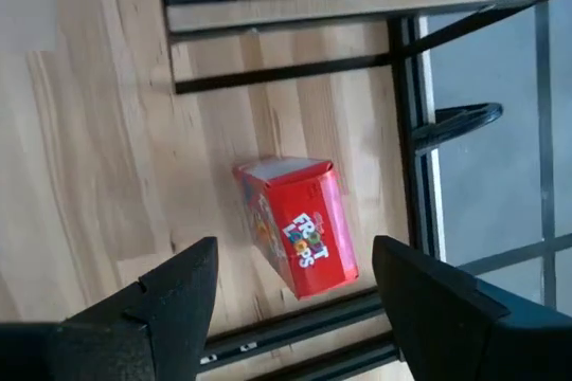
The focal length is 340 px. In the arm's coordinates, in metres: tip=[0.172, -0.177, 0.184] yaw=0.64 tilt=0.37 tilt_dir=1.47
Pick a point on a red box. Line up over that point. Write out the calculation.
Red box: pixel (289, 185)
Where the gripper would land: (221, 193)
Offset right in the image ≈ 0.021 m
Offset up in the image ≈ 0.014 m
Image right, in the arm's axes = (cos(yaw), sin(yaw)) = (cos(0.64), sin(0.64)) = (0.802, 0.597)
Image up, in the arm's axes = (-sin(yaw), cos(yaw)) = (-0.597, 0.802)
Move = offset right × image right + offset up × image up = 0.021 × (0.802, 0.597) + 0.014 × (-0.597, 0.802) = (0.008, 0.024) m
Target = tip + move = (0.172, -0.177) + (0.008, 0.024) = (0.180, -0.153) m
Distance to move = √(0.008² + 0.024²) = 0.025 m
Lined up already (within 0.02 m)? 0.025 ≥ 0.02, so no
